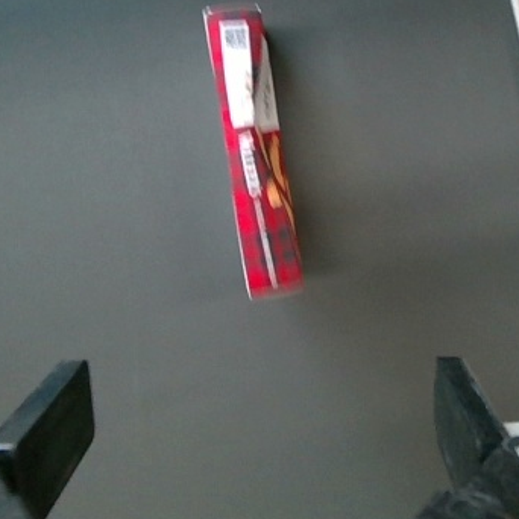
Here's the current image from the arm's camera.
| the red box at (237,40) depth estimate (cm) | 42.2 |
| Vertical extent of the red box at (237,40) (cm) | 11.2 |
